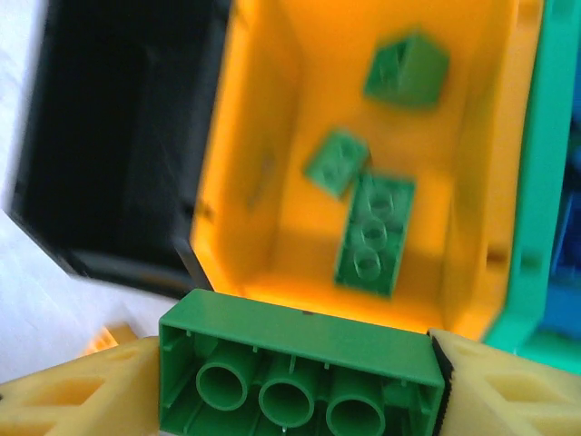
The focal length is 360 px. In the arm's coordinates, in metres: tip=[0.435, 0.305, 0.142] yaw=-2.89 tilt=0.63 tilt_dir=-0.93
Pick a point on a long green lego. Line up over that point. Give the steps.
Long green lego: pixel (300, 337)
Going straight down, the gripper lands at: (291, 353)
Gap right in the picture ≈ 0.006 m
Gap up in the picture ≈ 0.007 m
Picture right, in the arm's axes = (cos(yaw), sin(yaw)) = (cos(-2.89), sin(-2.89)) = (-0.969, -0.249)
Picture up, in the arm's axes = (-sin(yaw), cos(yaw)) = (0.249, -0.969)
Move = gap right × picture right + gap up × picture up = 0.006 × (-0.969, -0.249) + 0.007 × (0.249, -0.969) = (-0.004, -0.008) m
Target = tip + move = (0.435, 0.305) + (-0.004, -0.008) = (0.431, 0.297) m
Length of the move = √((-0.004)² + (-0.008)²) = 0.009 m
Lined up before moving (within 0.02 m)? 0.009 < 0.02, so yes
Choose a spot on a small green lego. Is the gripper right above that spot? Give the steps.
Small green lego: pixel (336, 163)
Going straight down, the gripper lands at: (291, 353)
Gap right in the picture ≈ 0.001 m
Gap up in the picture ≈ 0.075 m
Picture right, in the arm's axes = (cos(yaw), sin(yaw)) = (cos(-2.89), sin(-2.89)) = (-0.969, -0.249)
Picture up, in the arm's axes = (-sin(yaw), cos(yaw)) = (0.249, -0.969)
Move = gap right × picture right + gap up × picture up = 0.001 × (-0.969, -0.249) + 0.075 × (0.249, -0.969) = (0.018, -0.073) m
Target = tip + move = (0.435, 0.305) + (0.018, -0.073) = (0.453, 0.232) m
Length of the move = √(0.018² + (-0.073)²) = 0.075 m
Lined up (within 0.02 m)? 0.075 ≥ 0.02, so no
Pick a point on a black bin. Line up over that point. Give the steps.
Black bin: pixel (119, 136)
Going straight down, the gripper lands at: (291, 353)
Gap right in the picture ≈ -0.152 m
Gap up in the picture ≈ 0.111 m
Picture right, in the arm's axes = (cos(yaw), sin(yaw)) = (cos(-2.89), sin(-2.89)) = (-0.969, -0.249)
Picture up, in the arm's axes = (-sin(yaw), cos(yaw)) = (0.249, -0.969)
Move = gap right × picture right + gap up × picture up = -0.152 × (-0.969, -0.249) + 0.111 × (0.249, -0.969) = (0.175, -0.070) m
Target = tip + move = (0.435, 0.305) + (0.175, -0.070) = (0.610, 0.235) m
Length of the move = √(0.175² + (-0.070)²) = 0.188 m
Lined up before moving (within 0.02 m)? 0.188 ≥ 0.02, so no
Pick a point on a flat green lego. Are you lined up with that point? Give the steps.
Flat green lego: pixel (374, 234)
Going straight down, the gripper lands at: (291, 353)
Gap right in the picture ≈ 0.019 m
Gap up in the picture ≈ 0.037 m
Picture right, in the arm's axes = (cos(yaw), sin(yaw)) = (cos(-2.89), sin(-2.89)) = (-0.969, -0.249)
Picture up, in the arm's axes = (-sin(yaw), cos(yaw)) = (0.249, -0.969)
Move = gap right × picture right + gap up × picture up = 0.019 × (-0.969, -0.249) + 0.037 × (0.249, -0.969) = (-0.009, -0.041) m
Target = tip + move = (0.435, 0.305) + (-0.009, -0.041) = (0.426, 0.264) m
Length of the move = √((-0.009)² + (-0.041)²) = 0.042 m
Lined up (within 0.02 m)? 0.042 ≥ 0.02, so no
